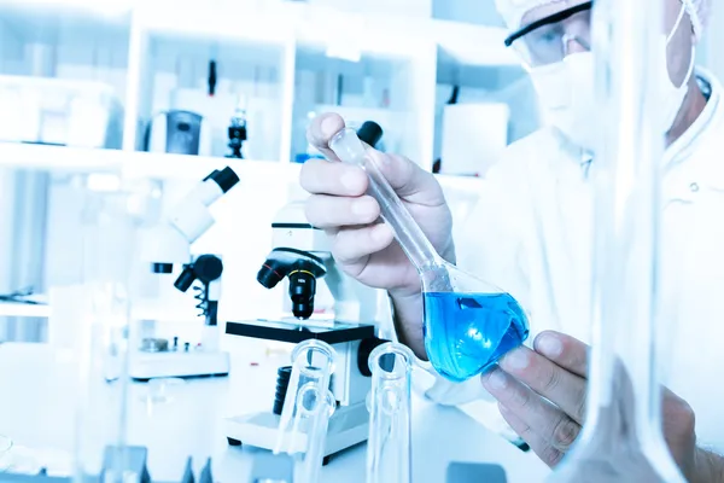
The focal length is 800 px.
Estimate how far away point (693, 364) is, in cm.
101.6
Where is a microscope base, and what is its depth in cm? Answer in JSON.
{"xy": [268, 426], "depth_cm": 79.0}
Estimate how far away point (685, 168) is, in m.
1.038
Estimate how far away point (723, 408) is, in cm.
100.2
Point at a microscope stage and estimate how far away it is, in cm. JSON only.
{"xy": [301, 331], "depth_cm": 87.2}
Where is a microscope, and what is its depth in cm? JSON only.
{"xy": [299, 326], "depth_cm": 92.8}
